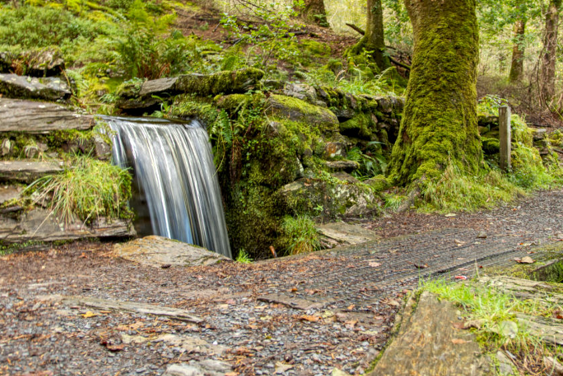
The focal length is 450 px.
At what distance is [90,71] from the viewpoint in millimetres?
9823

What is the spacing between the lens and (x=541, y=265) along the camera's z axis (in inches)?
116

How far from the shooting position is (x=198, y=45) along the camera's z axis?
1017cm

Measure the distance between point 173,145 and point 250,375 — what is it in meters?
4.65

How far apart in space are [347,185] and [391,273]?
271 cm

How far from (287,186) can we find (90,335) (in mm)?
3631

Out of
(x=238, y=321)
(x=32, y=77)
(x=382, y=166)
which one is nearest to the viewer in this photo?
(x=238, y=321)

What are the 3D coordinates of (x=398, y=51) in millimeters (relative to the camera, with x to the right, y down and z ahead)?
(3357, -3909, 12357)

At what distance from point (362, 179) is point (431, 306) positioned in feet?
16.0

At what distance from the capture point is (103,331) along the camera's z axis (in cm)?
228

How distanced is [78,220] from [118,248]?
1.87ft

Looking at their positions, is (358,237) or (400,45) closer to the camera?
(358,237)

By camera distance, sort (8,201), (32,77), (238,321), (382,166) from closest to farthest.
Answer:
(238,321) → (8,201) → (32,77) → (382,166)

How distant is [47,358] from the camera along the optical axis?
6.40 ft

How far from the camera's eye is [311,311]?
8.23 feet

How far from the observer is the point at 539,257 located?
10.4ft

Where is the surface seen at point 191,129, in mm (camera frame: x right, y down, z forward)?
(-1282, -851, 6470)

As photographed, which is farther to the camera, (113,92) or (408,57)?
(408,57)

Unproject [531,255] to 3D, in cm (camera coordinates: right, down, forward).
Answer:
(190, 51, 331)

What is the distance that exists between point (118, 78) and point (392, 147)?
6008mm

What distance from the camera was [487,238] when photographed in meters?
4.22

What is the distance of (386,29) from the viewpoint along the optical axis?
1342cm

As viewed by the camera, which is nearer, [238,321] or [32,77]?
[238,321]
